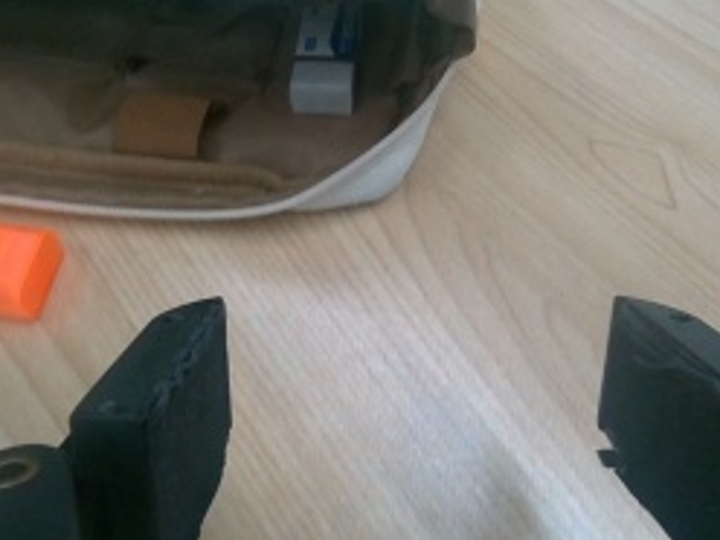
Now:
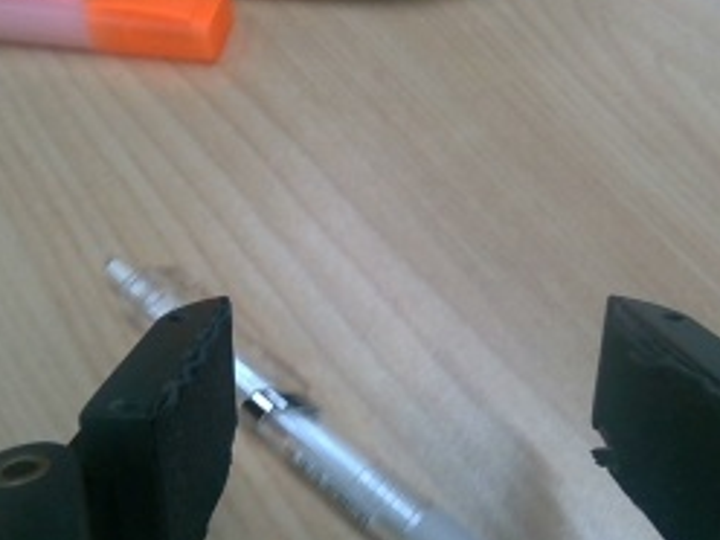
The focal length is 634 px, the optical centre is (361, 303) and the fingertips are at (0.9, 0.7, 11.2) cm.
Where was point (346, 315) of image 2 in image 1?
out of view
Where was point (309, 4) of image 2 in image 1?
[153, 230]
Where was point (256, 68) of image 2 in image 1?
[86, 325]
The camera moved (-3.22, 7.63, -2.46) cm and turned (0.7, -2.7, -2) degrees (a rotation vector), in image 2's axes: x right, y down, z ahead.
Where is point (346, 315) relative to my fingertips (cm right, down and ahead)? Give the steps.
In image 1: out of view, so can't triangulate
Depth by eye ≈ 15.0 cm
Right of the camera = (x - centre x) × depth / focal length = (346 - 361) × 15.0 / 634 = -0.4 cm
Down from the camera = (y - centre y) × depth / focal length = (315 - 303) × 15.0 / 634 = 0.3 cm
From the fingertips = (right, down, depth) - fingertips = (-0.4, 0.3, 15.0) - (0.9, 0.7, 11.2) = (-1.3, -0.4, 3.8) cm
Is that point where the fingertips would close? no
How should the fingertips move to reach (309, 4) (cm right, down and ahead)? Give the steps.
In image 1: (153, 230)
Lens distortion: small
With the camera's turn undone = (153, 230) rotated by (-0.7, 2.7, 2) degrees = (188, 232)
Shift in y = 232 - 4 = 228 px
Pixels from centre = 232 - 303 = -71 px
Depth = (focal length × move down - pixels from centre × move ahead) / shift = (634 × 7.63 - (-71) × (-2.46)) / 228 = (4837.42 - 174.66) / 228 = 4662.76 / 228 = 20.5 cm
Right of the camera = (x - centre x) × depth / focal length = (309 - 361) × 20.5 / 634 = -1.7 cm
Down from the camera = (y - centre y) × depth / focal length = (4 - 303) × 20.5 / 634 = -9.7 cm
From the fingertips = (right, down, depth) - fingertips = (-1.7, -9.7, 20.5) - (0.9, 0.7, 11.2) = (-2.6, -10.4, 9.3) cm
Is that point where the fingertips would close? no
